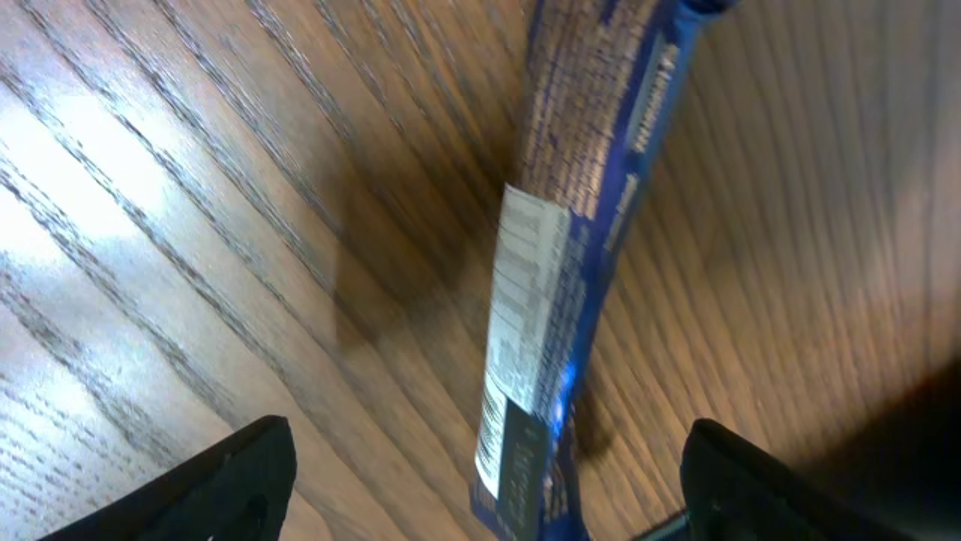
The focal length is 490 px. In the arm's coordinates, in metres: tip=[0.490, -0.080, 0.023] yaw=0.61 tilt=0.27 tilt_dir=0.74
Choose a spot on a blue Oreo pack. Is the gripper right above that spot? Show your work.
Blue Oreo pack: pixel (608, 47)
Spot straight below the gripper: (449, 358)
Gap right in the picture ≈ 0.020 m
Gap up in the picture ≈ 0.071 m
Picture right, in the arm's axes = (cos(yaw), sin(yaw)) = (cos(0.61), sin(0.61)) = (0.820, 0.573)
Picture up, in the arm's axes = (-sin(yaw), cos(yaw)) = (-0.573, 0.820)
Move = gap right × picture right + gap up × picture up = 0.020 × (0.820, 0.573) + 0.071 × (-0.573, 0.820) = (-0.024, 0.070) m
Goal = tip + move = (0.490, -0.080) + (-0.024, 0.070) = (0.466, -0.010) m
Distance to move = √((-0.024)² + 0.070²) = 0.074 m
Lined up (within 0.02 m)? 0.074 ≥ 0.02, so no
